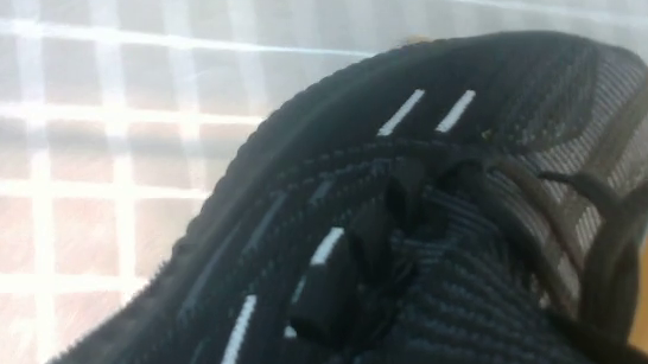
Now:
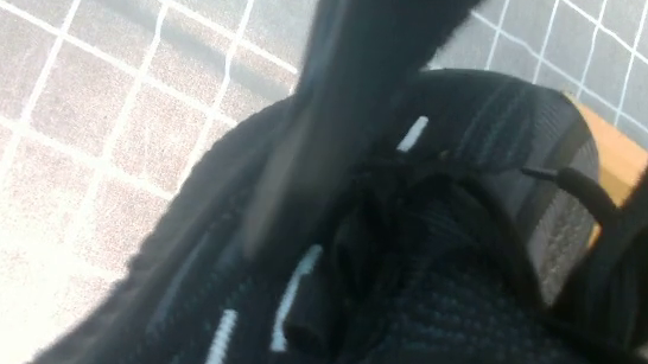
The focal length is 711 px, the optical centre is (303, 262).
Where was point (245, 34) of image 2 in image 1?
[127, 102]
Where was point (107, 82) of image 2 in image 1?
[16, 205]
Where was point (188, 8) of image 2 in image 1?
[62, 103]
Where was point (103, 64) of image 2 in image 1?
[6, 191]
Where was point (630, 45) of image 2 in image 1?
out of view
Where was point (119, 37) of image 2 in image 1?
[9, 159]
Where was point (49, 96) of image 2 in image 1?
out of view
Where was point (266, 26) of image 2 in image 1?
[144, 85]
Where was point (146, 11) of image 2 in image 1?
[24, 123]
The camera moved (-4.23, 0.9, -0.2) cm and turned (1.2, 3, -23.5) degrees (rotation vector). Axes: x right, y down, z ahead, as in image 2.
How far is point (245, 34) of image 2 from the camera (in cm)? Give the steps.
Same point in image 1: (127, 102)
Lens distortion: small
Without the rotation = (127, 102) rotated by (-1.2, -3, 23.5) degrees = (165, 51)
Shift in x = 165 - 245 = -80 px
Pixels from centre = 165 - 303 = -138 px
Depth = (focal length * move right - pixels from centre * move ahead) / shift = (711 * (-4.23) - (-138) * (-0.2)) / (-80) = (-3007.53 - 27.6) / (-80) = -3035.13 / (-80) = 37.9 cm
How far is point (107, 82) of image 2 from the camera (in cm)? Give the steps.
Same point in image 1: (16, 205)
Lens distortion: small
Without the rotation = (16, 205) rotated by (-1.2, -3, 23.5) degrees = (19, 99)
Shift in x = 19 - 107 = -88 px
Pixels from centre = 19 - 303 = -284 px
Depth = (focal length * move right - pixels from centre * move ahead) / shift = (711 * (-4.23) - (-284) * (-0.2)) / (-88) = (-3007.53 - 56.8) / (-88) = -3064.33 / (-88) = 34.8 cm
